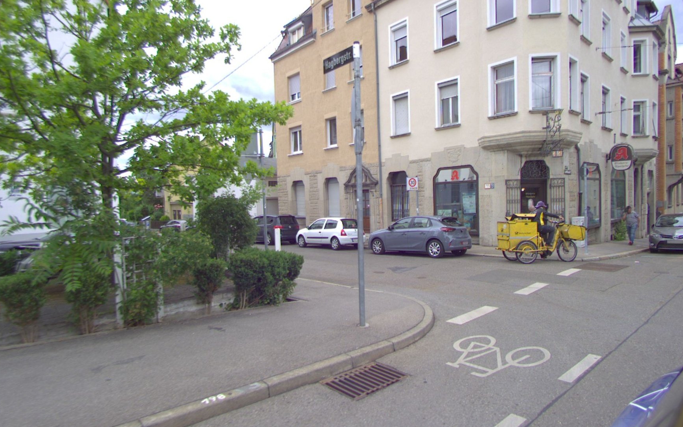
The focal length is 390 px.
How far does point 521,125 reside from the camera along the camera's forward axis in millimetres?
14334

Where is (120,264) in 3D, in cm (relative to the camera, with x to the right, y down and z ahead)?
(-288, 64, 498)

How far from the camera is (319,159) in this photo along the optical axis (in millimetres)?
23253

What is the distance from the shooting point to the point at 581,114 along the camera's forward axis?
16.1 meters

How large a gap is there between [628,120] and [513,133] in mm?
10589

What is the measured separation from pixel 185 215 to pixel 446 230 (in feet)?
27.5

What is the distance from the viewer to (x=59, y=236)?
4.41 metres

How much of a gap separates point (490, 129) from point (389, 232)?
5.45 metres

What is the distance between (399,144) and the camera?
1882 centimetres

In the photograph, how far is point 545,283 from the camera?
8.30 m

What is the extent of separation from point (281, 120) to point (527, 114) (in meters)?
10.7

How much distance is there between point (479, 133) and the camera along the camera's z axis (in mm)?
15905

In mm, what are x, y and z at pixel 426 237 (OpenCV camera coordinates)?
(2920, 779, 13479)

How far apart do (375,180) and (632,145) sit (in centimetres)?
1456

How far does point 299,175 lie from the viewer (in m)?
24.8

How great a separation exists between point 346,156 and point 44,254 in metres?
18.2

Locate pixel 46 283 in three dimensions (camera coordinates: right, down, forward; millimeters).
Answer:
(-3302, 755, 4269)

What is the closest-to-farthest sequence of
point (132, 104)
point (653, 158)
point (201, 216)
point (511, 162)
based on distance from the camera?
point (132, 104) → point (201, 216) → point (511, 162) → point (653, 158)

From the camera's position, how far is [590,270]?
9871mm

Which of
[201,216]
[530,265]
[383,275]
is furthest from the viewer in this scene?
[530,265]

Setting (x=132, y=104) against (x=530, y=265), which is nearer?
(x=132, y=104)

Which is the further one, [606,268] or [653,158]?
[653,158]

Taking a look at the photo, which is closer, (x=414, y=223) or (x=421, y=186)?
(x=414, y=223)
